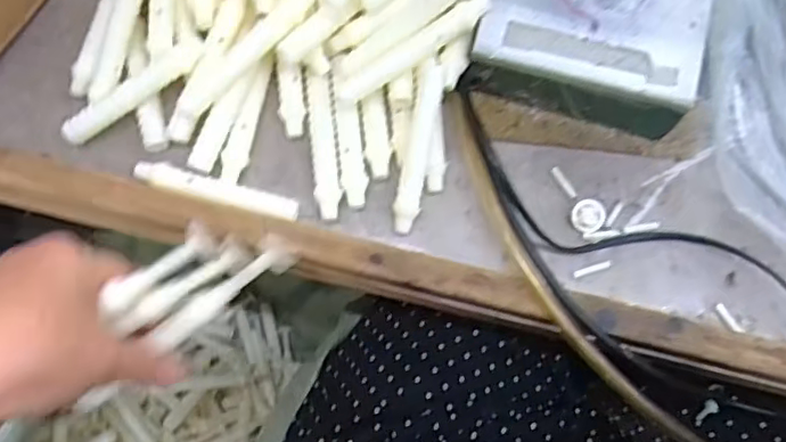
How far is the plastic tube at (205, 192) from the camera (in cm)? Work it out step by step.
Endpoints: (135, 167), (297, 213)
Real size ≈ 9.5 cm
Size in the image = √((297 - 135)² + (213 - 167)²) = 168 px
Focal length ≈ 650 px
Distance from the camera = focal length × real size / size in the image = 650 × 9.5 / 168 = 36.8 cm
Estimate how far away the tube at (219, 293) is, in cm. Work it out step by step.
Endpoints: (156, 349), (283, 246)
Real size ≈ 7.9 cm
Size in the image = √((283 - 156)² + (349 - 246)²) = 164 px
Distance from the camera = focal length × real size / size in the image = 650 × 7.9 / 164 = 31.3 cm
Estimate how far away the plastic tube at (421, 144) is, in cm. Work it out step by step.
Endpoints: (434, 56), (404, 234)
Real size ≈ 10.1 cm
Size in the image = √((434 - 404)² + (234 - 56)²) = 181 px
Distance from the camera = focal length × real size / size in the image = 650 × 10.1 / 181 = 36.3 cm
